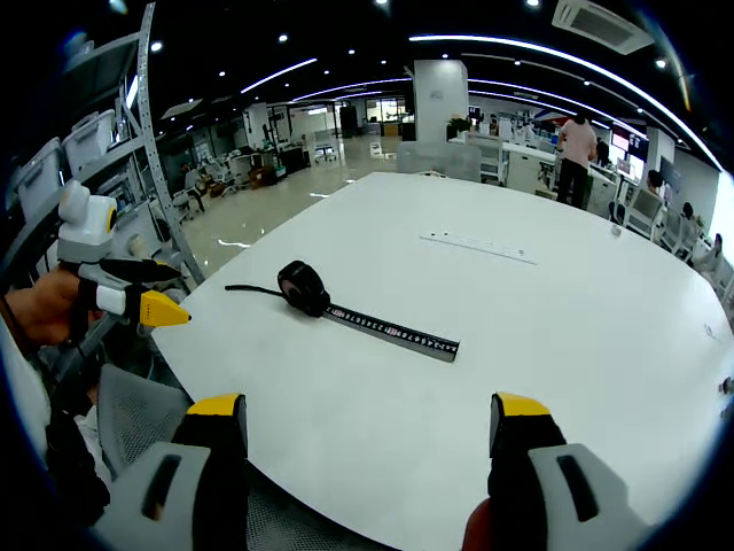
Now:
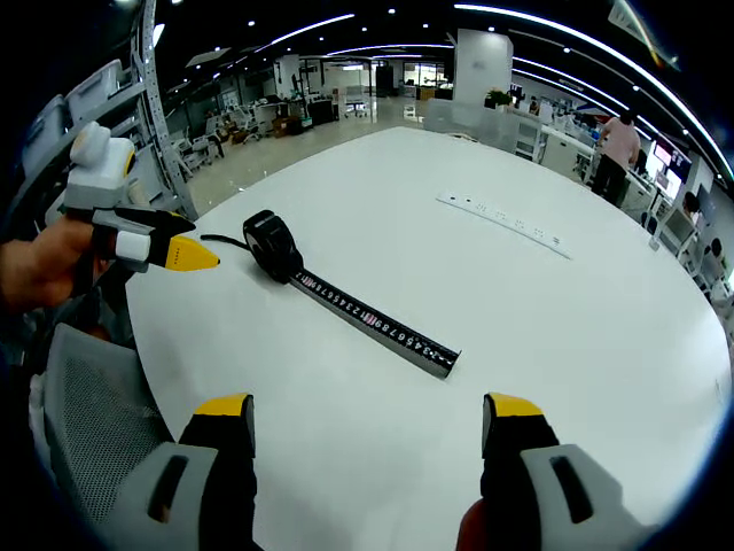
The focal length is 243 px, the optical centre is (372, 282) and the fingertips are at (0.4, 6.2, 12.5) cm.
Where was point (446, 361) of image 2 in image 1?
[451, 349]
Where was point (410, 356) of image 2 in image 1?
[425, 351]
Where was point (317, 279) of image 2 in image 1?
[345, 310]
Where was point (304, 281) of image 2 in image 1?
[334, 313]
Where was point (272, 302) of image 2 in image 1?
[310, 332]
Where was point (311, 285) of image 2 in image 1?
[341, 315]
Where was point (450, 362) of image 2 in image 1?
[454, 349]
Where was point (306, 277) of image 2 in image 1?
[335, 310]
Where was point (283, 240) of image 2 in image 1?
[316, 283]
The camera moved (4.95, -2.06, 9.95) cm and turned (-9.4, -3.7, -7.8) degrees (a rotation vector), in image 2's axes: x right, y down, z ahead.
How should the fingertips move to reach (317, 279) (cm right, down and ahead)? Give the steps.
Same point in image 1: (345, 310)
Lens distortion: small
Corrected for the turn = (345, 310) rotated by (9.4, 3.7, 7.8) degrees = (360, 267)
Shift in x = 360 - 317 = 43 px
Pixels from centre = 360 - 372 = -12 px
Depth = (focal length × move right - pixels from centre × move ahead) / shift = (243 × 4.95 - (-12) × 9.95) / 43 = (1202.85 - (-119.4)) / 43 = 1322.25 / 43 = 30.8 cm
Right of the camera ≈ -7.1 cm
Down from the camera ≈ -0.4 cm
Offset = (right, down, depth) - fingertips = (-7.1, -0.4, 30.8) - (0.4, 6.2, 12.5) = (-7.5, -6.6, 18.3) cm
Between the fingers? no
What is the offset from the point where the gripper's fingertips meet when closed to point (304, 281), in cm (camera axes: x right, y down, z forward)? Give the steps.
Same point in image 1: (334, 313)
Lens distortion: small
Corrected for the turn = (334, 313) rotated by (9.4, 3.7, 7.8) degrees = (349, 269)
Shift in x = 349 - 304 = 45 px
Pixels from centre = 349 - 372 = -23 px
Depth = (focal length × move right - pixels from centre × move ahead) / shift = (243 × 4.95 - (-23) × 9.95) / 45 = (1202.85 - (-228.85)) / 45 = 1431.7 / 45 = 31.8 cm
Right of the camera ≈ -9.1 cm
Down from the camera ≈ -0.1 cm
Offset = (right, down, depth) - fingertips = (-9.1, -0.1, 31.8) - (0.4, 6.2, 12.5) = (-9.5, -6.3, 19.3) cm
Between the fingers? no
